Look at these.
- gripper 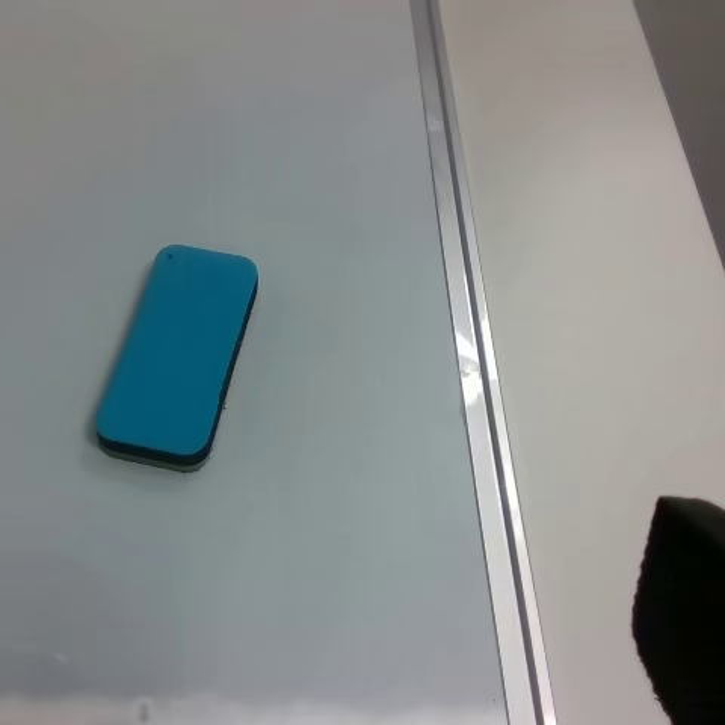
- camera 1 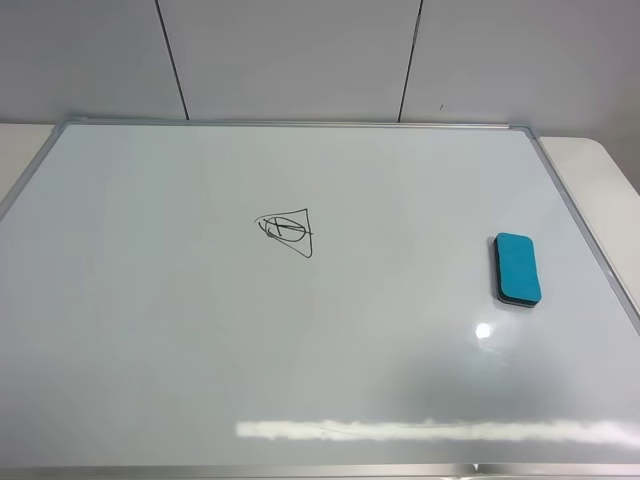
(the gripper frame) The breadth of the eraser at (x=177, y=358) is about 51mm.
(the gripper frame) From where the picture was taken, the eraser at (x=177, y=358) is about 405mm away.
